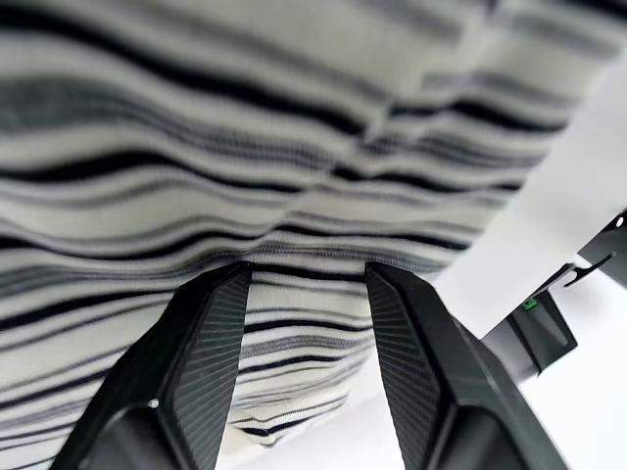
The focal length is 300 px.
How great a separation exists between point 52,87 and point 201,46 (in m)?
0.03

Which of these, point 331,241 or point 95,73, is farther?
point 331,241

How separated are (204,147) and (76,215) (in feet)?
0.11

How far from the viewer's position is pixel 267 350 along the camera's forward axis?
0.12 metres

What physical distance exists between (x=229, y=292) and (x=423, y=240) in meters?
0.07

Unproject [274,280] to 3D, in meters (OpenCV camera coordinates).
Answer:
(-0.013, 0.009, 0.102)

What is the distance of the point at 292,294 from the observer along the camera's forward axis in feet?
0.36

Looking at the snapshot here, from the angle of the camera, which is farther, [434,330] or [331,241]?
[331,241]

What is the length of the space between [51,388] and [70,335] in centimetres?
3.1

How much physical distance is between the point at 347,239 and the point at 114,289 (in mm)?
71

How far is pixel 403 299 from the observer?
70 millimetres

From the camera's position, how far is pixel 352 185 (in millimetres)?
82

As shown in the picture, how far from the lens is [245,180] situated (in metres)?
0.07

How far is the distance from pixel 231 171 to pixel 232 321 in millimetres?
38

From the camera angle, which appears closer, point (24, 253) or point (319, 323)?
point (24, 253)

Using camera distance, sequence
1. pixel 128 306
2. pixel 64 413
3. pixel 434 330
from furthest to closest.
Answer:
pixel 64 413
pixel 128 306
pixel 434 330

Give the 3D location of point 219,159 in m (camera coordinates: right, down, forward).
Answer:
(-0.021, -0.021, 0.067)

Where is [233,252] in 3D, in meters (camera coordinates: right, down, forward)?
(-0.023, 0.000, 0.089)

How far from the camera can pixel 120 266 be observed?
8.1cm

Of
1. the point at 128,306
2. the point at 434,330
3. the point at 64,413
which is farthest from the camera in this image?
the point at 64,413

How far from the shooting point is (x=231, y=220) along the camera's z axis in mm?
83

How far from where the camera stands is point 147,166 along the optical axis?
6.7 cm

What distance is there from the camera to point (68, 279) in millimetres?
79
